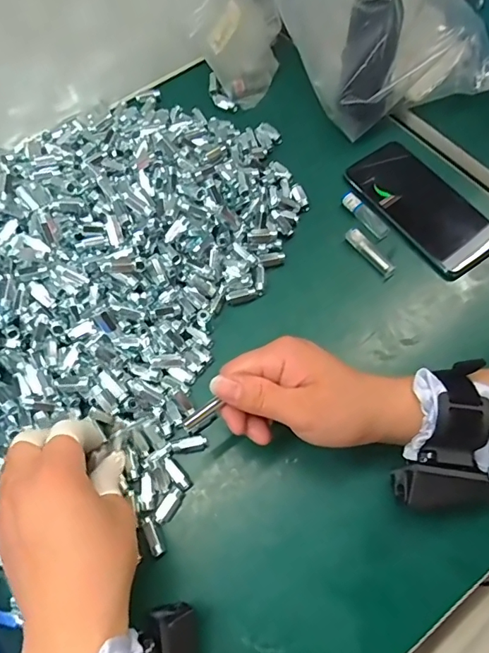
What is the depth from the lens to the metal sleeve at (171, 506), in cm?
34.5
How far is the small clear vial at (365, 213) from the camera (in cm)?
44.3
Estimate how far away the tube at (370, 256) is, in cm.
42.3
